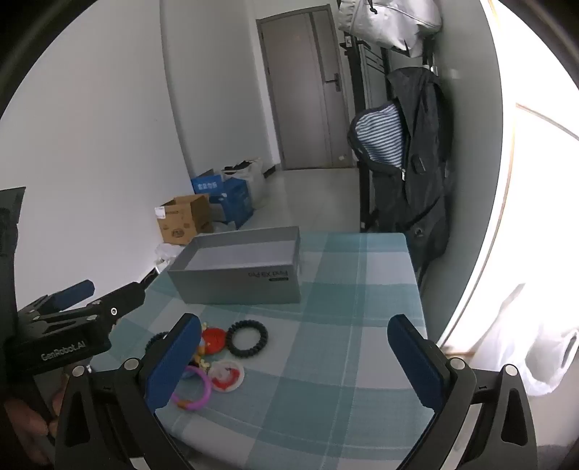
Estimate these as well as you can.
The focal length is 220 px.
How far apart, point to point, are point (309, 368) and point (232, 193)?
(1) 120 inches
(2) 51 inches
(3) 78 inches
(4) 185 inches
2

How far do you reckon point (377, 116) is from point (225, 286)?
(1) 3 inches
(2) 16 inches
(3) 10 inches
(4) 6 inches
2

Give the depth of point (225, 286) relative to the camera.
(1) 5 inches
(2) 11 inches
2

From this vantage point, how far off is point (232, 193)?
(1) 205 inches
(2) 406 inches
(3) 52 inches
(4) 103 inches
3

How far from point (137, 95) is point (232, 361)?
(1) 37 inches
(2) 76 inches
(3) 26 inches
(4) 53 inches
4

How far away does point (137, 95) sit from the point where this was shot?
(1) 30 inches
(2) 18 inches
1

Quick one: depth of point (175, 304)?
(1) 8 inches
(2) 12 inches
2

